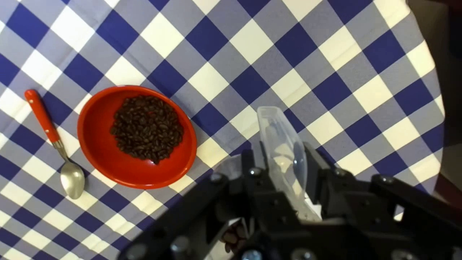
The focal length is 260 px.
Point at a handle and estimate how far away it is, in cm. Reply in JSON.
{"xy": [33, 98], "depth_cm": 39.5}
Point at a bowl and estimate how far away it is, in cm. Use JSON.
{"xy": [134, 172], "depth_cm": 41.6}
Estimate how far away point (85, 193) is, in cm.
49.2
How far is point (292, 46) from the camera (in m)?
0.363
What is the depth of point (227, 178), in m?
0.122
